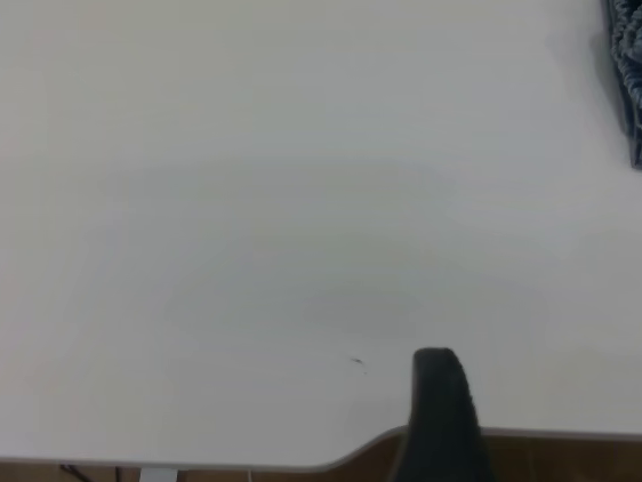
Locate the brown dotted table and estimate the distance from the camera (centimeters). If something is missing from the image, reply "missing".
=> missing
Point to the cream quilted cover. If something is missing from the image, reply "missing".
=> missing
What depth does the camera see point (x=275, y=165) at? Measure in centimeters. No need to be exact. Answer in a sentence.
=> It's roughly 44 centimetres from the lens.
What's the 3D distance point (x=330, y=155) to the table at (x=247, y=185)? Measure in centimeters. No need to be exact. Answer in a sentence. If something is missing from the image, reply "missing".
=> That's roughly 6 centimetres.
